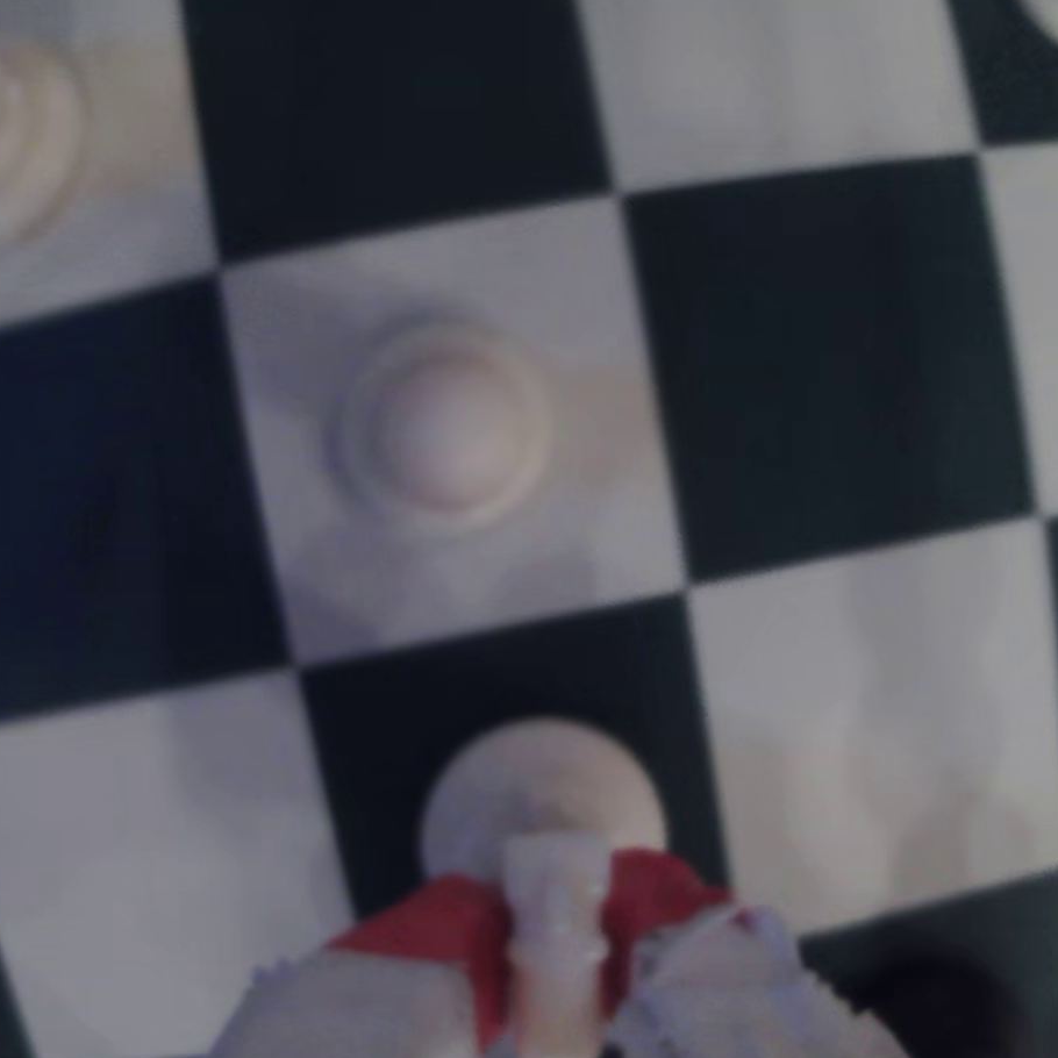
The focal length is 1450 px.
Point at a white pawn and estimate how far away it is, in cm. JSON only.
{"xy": [445, 414], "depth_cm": 11.7}
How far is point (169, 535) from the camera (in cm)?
13.1
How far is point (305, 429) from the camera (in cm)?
12.9
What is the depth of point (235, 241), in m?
0.127
